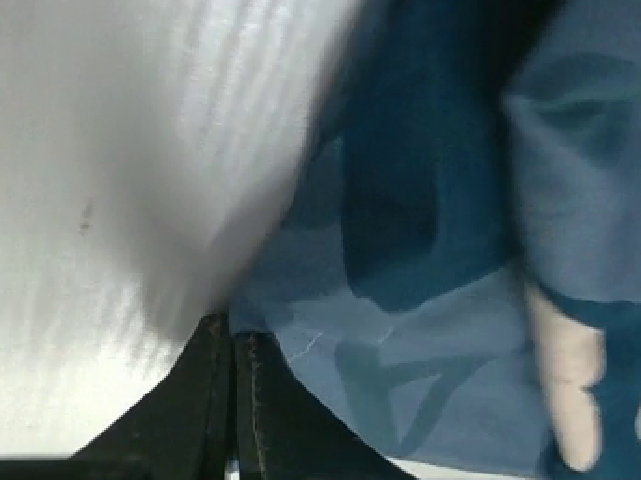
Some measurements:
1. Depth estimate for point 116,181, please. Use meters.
0.110
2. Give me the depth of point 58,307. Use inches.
4.9
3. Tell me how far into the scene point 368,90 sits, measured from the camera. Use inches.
4.6
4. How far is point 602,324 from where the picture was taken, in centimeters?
18.3
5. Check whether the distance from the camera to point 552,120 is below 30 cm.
Yes
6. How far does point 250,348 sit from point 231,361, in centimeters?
0.6
